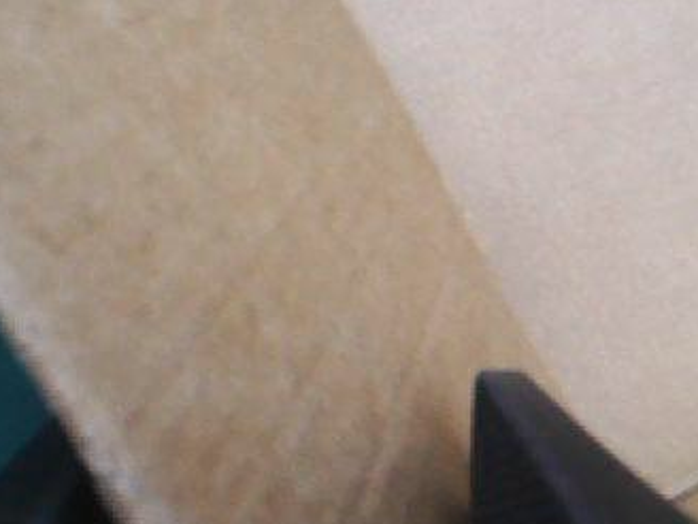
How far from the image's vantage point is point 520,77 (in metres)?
0.179

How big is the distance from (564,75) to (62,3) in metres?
0.104

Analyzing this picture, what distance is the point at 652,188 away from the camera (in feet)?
0.606

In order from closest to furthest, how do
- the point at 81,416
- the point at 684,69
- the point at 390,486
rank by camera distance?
the point at 81,416, the point at 390,486, the point at 684,69

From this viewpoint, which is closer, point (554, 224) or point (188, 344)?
point (188, 344)

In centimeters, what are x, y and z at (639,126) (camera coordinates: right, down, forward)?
(4.9, -2.3, 18.2)

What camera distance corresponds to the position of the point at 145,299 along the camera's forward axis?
0.296 ft

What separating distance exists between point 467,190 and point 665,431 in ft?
0.187

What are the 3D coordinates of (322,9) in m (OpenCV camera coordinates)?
(-0.004, -0.040, 0.164)

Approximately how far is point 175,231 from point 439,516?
0.046m

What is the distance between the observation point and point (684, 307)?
190 mm

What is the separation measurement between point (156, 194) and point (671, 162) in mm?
113

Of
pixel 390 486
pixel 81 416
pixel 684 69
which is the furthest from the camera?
pixel 684 69

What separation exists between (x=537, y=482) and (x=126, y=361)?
37 millimetres

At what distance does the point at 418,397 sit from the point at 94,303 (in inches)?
2.19

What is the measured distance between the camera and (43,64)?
91mm

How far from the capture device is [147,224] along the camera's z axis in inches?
3.74

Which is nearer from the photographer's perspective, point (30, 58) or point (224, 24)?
point (30, 58)

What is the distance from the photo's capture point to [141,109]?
102mm

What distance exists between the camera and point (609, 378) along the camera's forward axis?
193 mm

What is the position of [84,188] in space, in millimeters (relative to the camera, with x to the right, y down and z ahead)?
(-23, -6, 89)

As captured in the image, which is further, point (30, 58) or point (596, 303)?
point (596, 303)

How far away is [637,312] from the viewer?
0.190 meters
